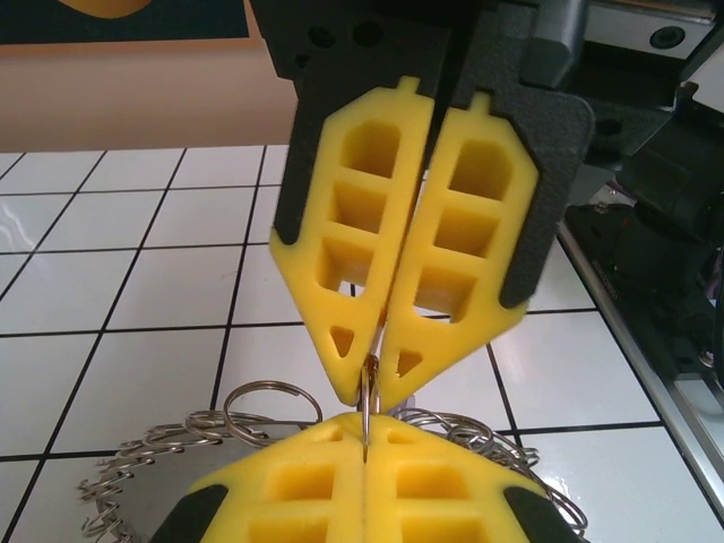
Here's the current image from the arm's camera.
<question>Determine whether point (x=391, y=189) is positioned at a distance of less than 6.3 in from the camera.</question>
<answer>yep</answer>
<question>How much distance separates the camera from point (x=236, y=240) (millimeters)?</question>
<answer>430 mm</answer>
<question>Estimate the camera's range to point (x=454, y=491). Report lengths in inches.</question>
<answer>2.8 in</answer>
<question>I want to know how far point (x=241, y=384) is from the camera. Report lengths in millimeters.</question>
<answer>317 mm</answer>
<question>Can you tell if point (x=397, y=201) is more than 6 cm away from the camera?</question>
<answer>yep</answer>
